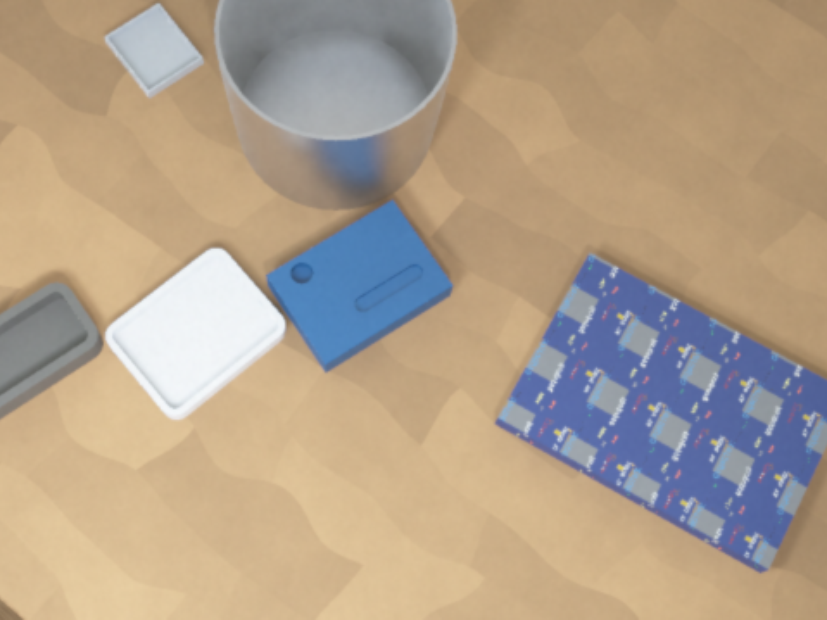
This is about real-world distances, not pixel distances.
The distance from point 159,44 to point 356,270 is 29.4 centimetres.
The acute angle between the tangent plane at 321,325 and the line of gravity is 90 deg.
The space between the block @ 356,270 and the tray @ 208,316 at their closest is 0.7 centimetres.
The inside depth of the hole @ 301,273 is 1.0 centimetres.
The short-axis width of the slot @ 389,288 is 1.4 centimetres.
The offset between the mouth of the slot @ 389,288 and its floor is 0.5 centimetres.
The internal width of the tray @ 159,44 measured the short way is 5.6 centimetres.
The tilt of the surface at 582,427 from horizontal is 0 deg.
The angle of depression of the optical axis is 72 deg.
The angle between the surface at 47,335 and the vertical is 90 deg.
